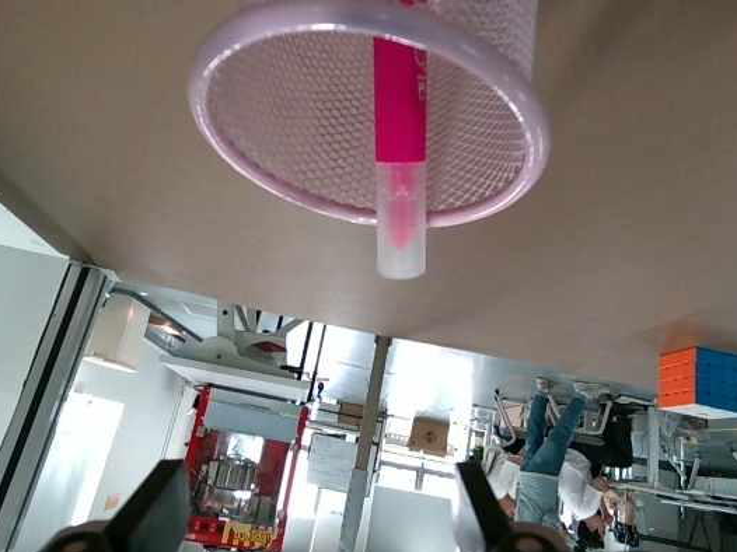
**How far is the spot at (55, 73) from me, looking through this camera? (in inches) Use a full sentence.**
Relative to the camera, the spot at (55, 73) sits at a depth of 11.6 inches.

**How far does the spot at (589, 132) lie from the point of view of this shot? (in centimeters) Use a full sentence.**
The z-distance from the camera to the spot at (589, 132) is 26.5 centimeters.

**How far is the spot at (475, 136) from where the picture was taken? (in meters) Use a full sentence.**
From where the picture was taken, the spot at (475, 136) is about 0.168 meters away.

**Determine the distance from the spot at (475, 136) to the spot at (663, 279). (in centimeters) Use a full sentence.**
As the crow flies, the spot at (475, 136) to the spot at (663, 279) is 31.0 centimeters.

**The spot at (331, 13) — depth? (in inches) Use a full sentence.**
From the viewpoint of this photo, the spot at (331, 13) is 3.7 inches away.

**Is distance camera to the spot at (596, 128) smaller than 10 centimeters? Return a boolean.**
False

